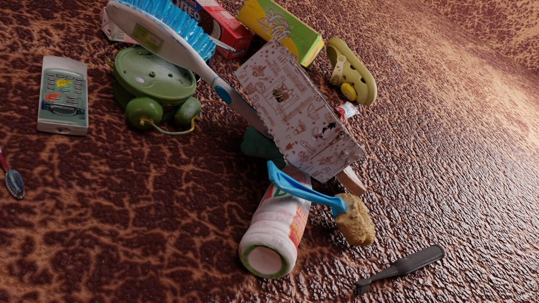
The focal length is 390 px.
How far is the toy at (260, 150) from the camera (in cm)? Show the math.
Edge pixels: (243, 136), (284, 166)
True size across the line of sight ≈ 7.9 cm
Apparent size = √((284 − 243)² + (166 − 136)²) = 51 px
Depth = focal length × true size ÷ apparent size = 390 × 7.9 ÷ 51 = 60.4 cm
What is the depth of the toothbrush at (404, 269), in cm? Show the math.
Edge pixels: (355, 287), (443, 248)
True size across the line of sight ≈ 14.3 cm
Apparent size = √((443 − 355)² + (287 − 248)²) = 96 px
Depth = focal length × true size ÷ apparent size = 390 × 14.3 ÷ 96 = 58.1 cm
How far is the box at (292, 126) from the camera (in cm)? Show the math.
Edge pixels: (255, 52), (360, 195)
True size across the line of sight ≈ 26.9 cm
Apparent size = √((360 − 255)² + (195 − 52)²) = 177 px
Depth = focal length × true size ÷ apparent size = 390 × 26.9 ÷ 177 = 59.3 cm
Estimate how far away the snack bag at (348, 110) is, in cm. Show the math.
Edge pixels: (337, 117), (355, 106)
True size across the line of sight ≈ 4.5 cm
Apparent size = √((355 − 337)² + (117 − 106)²) = 21 px
Depth = focal length × true size ÷ apparent size = 390 × 4.5 ÷ 21 = 83.6 cm
